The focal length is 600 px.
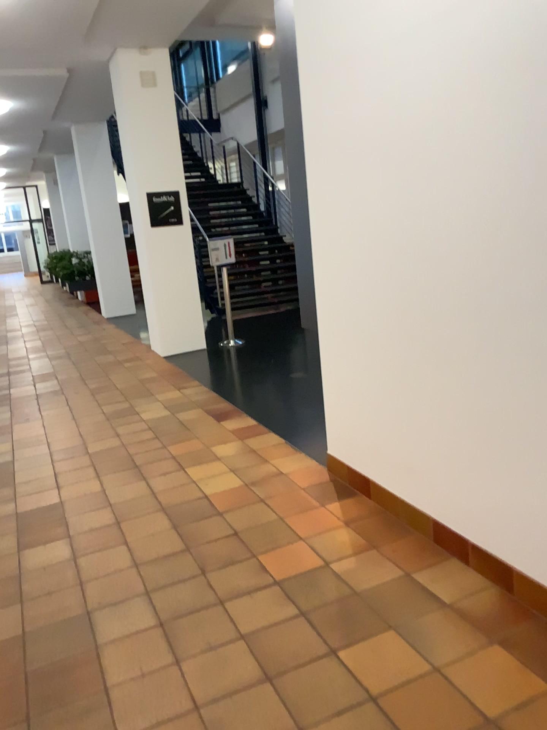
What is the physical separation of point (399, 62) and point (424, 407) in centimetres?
143

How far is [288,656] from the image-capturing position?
7.00 ft

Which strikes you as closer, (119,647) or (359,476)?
(119,647)

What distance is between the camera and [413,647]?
211 centimetres

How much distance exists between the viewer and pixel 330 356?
335 centimetres

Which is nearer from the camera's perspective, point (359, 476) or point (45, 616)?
point (45, 616)

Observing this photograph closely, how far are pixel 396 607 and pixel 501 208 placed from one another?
5.04 feet

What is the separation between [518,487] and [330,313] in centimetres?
142

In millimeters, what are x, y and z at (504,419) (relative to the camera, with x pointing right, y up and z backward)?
(856, -229, -2213)

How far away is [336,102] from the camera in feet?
9.39

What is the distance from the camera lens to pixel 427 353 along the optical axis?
2.56 metres

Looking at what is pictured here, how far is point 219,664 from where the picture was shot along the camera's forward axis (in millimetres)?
2127

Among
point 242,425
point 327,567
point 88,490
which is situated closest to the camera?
point 327,567

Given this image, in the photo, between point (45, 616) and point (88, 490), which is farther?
point (88, 490)

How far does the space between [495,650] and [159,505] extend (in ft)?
6.55

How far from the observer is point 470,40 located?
2.03m

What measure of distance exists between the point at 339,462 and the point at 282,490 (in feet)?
1.22

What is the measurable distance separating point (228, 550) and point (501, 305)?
169 centimetres

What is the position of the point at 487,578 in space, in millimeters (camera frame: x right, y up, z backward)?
(866, -893, -2416)

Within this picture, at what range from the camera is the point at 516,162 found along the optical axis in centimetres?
194

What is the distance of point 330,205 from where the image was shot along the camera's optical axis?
309cm

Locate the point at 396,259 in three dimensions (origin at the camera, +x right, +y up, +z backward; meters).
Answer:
(0.55, 0.43, -2.65)

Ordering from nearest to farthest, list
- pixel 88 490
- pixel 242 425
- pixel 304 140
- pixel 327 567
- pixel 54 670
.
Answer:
pixel 54 670, pixel 327 567, pixel 304 140, pixel 88 490, pixel 242 425
